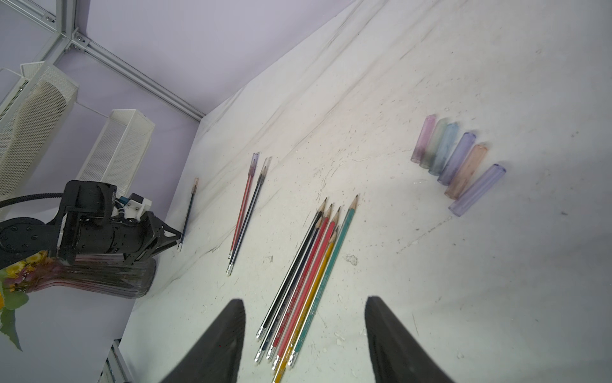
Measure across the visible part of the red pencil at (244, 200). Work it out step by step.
Real size ~ 18.5 cm
Opposite edges: (231, 254), (256, 153)
Apparent size = sqrt((256 - 231)**2 + (254 - 153)**2) = 104 px
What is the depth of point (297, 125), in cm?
38.0
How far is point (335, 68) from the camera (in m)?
0.365
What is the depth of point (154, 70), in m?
0.709
